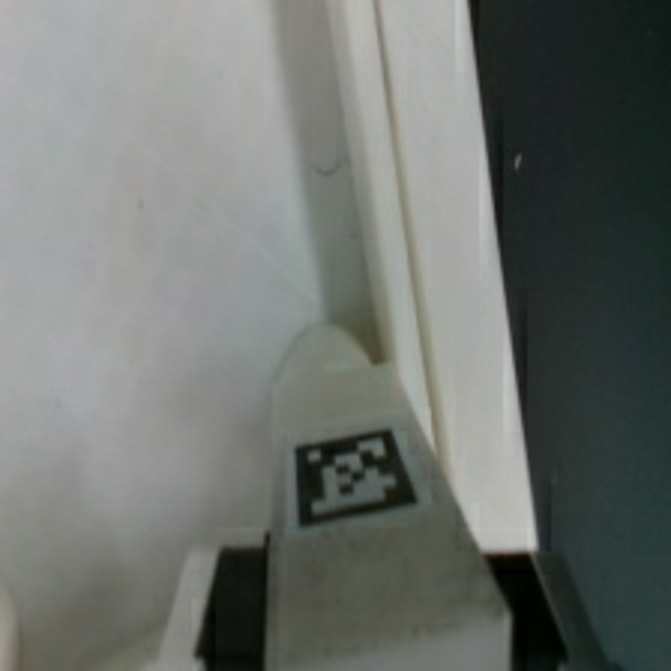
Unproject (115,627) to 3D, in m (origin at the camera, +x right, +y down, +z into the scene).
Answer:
(-0.069, 0.051, 0.145)

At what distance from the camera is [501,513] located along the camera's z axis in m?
0.130

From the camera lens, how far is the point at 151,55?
0.409ft

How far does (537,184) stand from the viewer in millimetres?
150

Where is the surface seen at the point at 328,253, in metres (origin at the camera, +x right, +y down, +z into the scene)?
(-0.004, -0.013, 0.139)

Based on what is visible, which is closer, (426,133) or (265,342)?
(426,133)

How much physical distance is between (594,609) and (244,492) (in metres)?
0.130

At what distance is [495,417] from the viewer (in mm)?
126

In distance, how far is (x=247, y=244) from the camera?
0.444 feet

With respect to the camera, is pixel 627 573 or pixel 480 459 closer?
pixel 480 459

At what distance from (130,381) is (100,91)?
4.5cm

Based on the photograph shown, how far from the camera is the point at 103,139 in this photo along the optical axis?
0.413 feet

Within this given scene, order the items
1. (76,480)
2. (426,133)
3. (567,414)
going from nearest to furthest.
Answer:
(426,133), (76,480), (567,414)

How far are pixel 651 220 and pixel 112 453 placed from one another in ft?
0.575

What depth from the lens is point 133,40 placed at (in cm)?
12.4

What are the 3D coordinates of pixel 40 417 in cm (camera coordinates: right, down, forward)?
(-8.4, 1.4, 13.3)

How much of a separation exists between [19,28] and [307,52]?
0.239 feet

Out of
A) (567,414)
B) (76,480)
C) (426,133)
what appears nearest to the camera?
(426,133)

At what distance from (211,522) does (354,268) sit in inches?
2.45

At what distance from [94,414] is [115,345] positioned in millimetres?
13

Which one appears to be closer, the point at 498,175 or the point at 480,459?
the point at 480,459

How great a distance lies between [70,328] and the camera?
0.430 feet

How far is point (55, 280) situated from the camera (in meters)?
0.129
